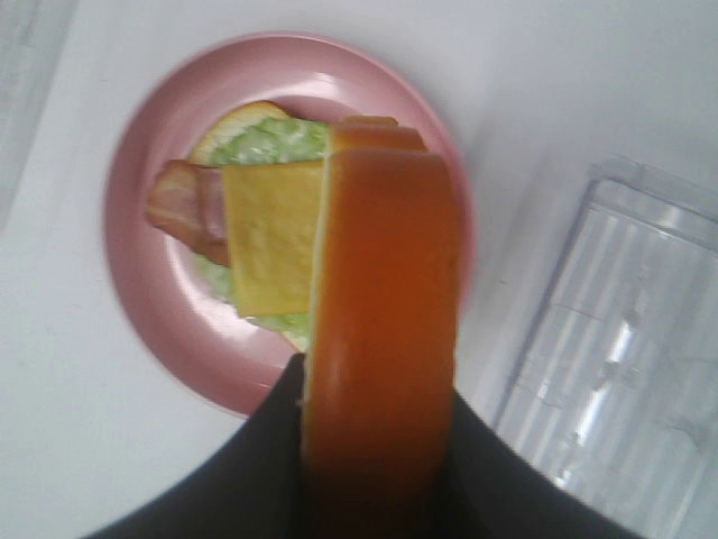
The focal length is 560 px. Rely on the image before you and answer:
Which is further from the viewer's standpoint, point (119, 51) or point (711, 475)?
point (119, 51)

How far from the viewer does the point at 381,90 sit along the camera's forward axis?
306 millimetres

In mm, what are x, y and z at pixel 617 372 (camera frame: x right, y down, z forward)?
(139, 66, 304)

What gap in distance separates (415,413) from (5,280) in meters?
0.364

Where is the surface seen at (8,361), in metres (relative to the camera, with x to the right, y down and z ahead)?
(-0.222, 0.071, 0.359)

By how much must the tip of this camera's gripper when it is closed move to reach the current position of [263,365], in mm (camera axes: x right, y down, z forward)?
(-56, 36, 205)

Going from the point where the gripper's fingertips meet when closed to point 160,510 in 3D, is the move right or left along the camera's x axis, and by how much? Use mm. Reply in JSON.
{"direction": "left", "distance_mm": 23}

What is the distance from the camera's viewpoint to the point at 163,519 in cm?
6.2

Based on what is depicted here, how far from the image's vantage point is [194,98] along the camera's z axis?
1.056 feet

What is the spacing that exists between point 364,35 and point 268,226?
12.5 centimetres

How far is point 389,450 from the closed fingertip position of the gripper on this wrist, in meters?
0.045

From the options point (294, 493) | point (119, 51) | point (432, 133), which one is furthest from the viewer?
point (119, 51)

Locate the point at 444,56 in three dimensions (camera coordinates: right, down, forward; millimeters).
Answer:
(48, -108, 315)

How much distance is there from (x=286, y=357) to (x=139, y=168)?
0.137 meters

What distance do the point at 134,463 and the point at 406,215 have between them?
1.094 feet

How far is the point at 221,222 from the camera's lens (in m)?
0.299

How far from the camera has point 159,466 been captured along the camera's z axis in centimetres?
34.3

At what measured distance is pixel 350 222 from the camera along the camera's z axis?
3.03 inches

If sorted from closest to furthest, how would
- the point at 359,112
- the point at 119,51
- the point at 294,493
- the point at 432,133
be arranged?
1. the point at 294,493
2. the point at 432,133
3. the point at 359,112
4. the point at 119,51

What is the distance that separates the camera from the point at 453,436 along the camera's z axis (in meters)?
0.085

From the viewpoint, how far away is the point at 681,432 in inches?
11.81

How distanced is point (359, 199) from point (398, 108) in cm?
23.9

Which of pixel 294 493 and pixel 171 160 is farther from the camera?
pixel 171 160

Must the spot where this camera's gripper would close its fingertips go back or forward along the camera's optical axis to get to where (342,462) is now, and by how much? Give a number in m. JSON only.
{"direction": "back", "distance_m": 0.046}

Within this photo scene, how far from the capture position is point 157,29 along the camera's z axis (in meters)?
0.339

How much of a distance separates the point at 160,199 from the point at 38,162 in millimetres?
105

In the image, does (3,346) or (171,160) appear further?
(3,346)
